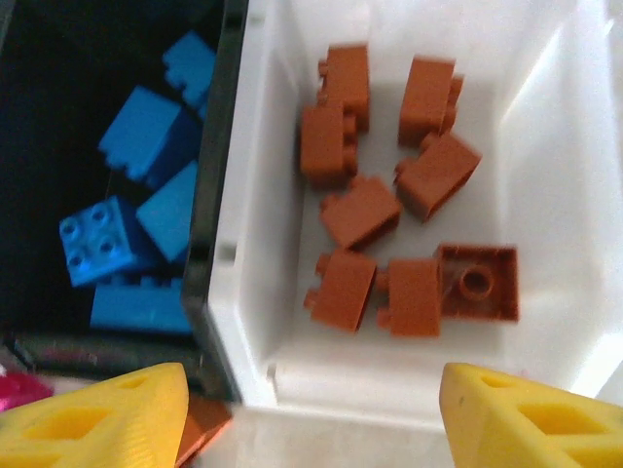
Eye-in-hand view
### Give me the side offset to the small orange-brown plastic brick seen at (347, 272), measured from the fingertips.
1.4 cm to the right

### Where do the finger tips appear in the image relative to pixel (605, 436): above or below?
above

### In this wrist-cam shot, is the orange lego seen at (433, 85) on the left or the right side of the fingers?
right

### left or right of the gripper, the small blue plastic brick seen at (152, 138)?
left

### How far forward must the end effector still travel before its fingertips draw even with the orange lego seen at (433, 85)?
approximately 11.6 cm

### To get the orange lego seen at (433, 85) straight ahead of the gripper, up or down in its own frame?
up

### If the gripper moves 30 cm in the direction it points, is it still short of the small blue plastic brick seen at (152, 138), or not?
no

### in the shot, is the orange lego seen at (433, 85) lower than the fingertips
no

